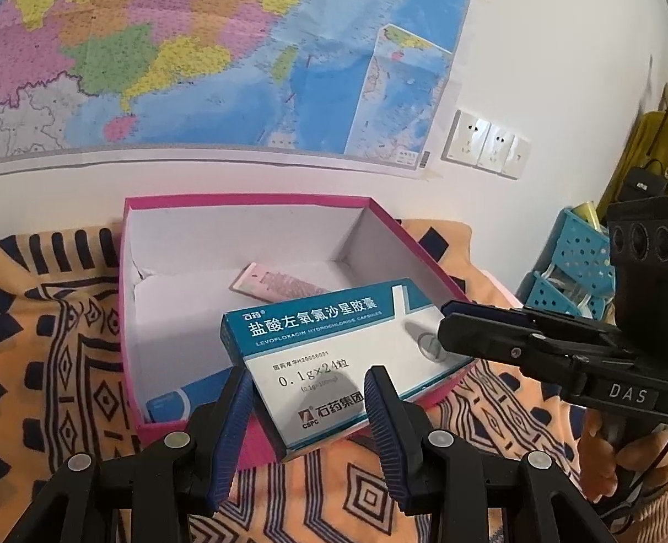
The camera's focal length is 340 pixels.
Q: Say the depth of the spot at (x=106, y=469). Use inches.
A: That's 2.2 inches.
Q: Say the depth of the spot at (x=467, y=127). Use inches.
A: That's 18.5 inches.
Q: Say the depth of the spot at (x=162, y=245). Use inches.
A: That's 12.8 inches.
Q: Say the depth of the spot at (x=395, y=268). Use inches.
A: That's 15.3 inches.
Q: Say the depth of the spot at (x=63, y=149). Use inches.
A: That's 9.7 inches.
